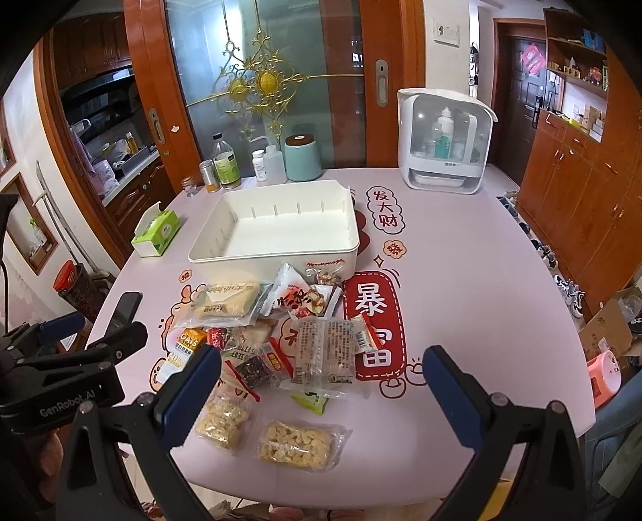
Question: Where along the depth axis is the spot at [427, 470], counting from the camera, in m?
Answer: about 0.224 m

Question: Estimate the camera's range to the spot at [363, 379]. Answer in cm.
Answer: about 32.7 cm

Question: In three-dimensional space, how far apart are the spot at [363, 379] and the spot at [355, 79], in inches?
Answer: about 30.9 in

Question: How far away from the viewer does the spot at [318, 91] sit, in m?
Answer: about 0.603 m

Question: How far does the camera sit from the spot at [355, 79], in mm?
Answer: about 563 mm

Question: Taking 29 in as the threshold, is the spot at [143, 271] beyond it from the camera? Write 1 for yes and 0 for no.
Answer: 0

